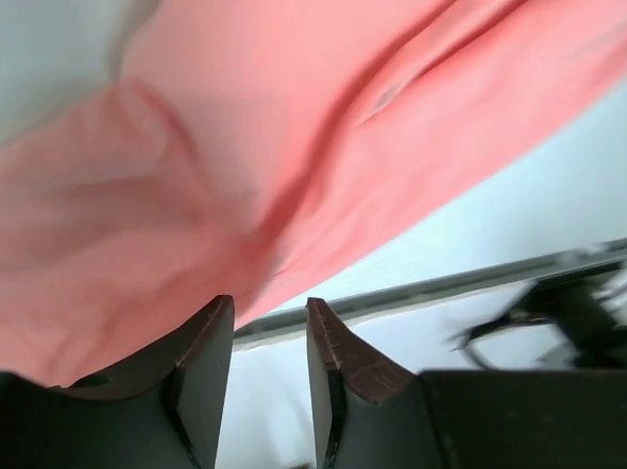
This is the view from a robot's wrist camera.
Operator: How far does the TCP still need to travel forward to reach the level of the pink cloth at (268, 138)? (Unit: centimeters)
Robot: Looks like 6.4 cm.
Operator: Is the pink cloth at (268, 138) within 1 cm of the gripper's line of approach? Reply YES or NO.
Robot: NO
